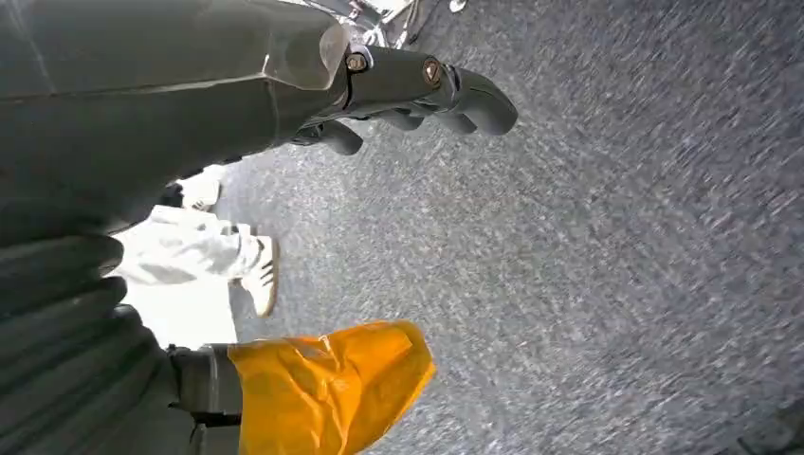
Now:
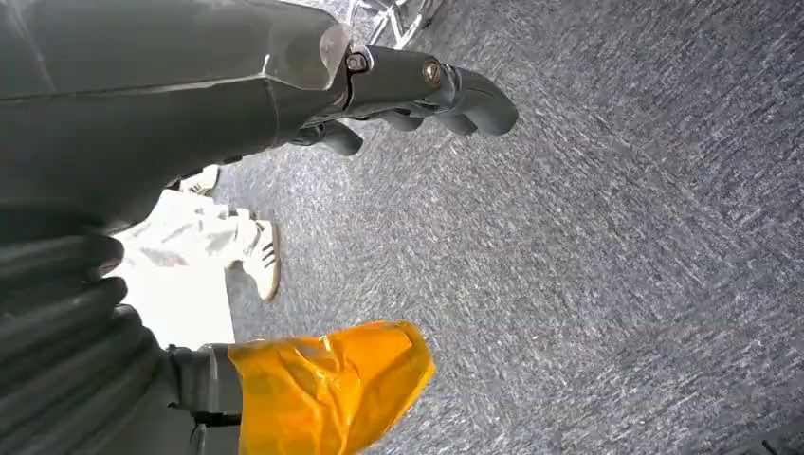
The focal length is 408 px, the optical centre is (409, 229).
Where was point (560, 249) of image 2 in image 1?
[545, 256]
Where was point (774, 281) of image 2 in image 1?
[746, 281]
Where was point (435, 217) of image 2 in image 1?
[426, 227]
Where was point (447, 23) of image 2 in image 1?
[433, 38]
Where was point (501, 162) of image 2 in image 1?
[487, 172]
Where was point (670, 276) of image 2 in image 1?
[649, 280]
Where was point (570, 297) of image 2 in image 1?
[555, 302]
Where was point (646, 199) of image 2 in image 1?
[623, 205]
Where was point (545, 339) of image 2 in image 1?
[533, 345]
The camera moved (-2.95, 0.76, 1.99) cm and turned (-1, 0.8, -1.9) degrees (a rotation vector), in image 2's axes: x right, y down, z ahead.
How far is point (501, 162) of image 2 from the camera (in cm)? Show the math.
Same point in image 1: (487, 172)
Lens distortion: small
Without the rotation = (487, 172) rotated by (1, -0.8, 1.9) degrees = (483, 167)
Disparity in x = 483 − 501 = -18 px
Pixels from centre = 483 − 409 = 74 px
Depth = (focal length × move right − pixels from centre × move ahead) / disparity = (408 × (-2.95) − 74 × 1.99) / (-18) = (-1203.6 − 147.26) / (-18) = -1350.86 / (-18) = 75.0 cm
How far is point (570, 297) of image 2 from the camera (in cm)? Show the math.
Same point in image 1: (555, 302)
Lens distortion: small
Without the rotation = (555, 302) rotated by (1, -0.8, 1.9) degrees = (546, 299)
Disparity in x = 546 − 570 = -24 px
Pixels from centre = 546 − 409 = 137 px
Depth = (focal length × move right − pixels from centre × move ahead) / disparity = (408 × (-2.95) − 137 × 1.99) / (-24) = (-1203.6 − 272.63) / (-24) = -1476.23 / (-24) = 61.5 cm
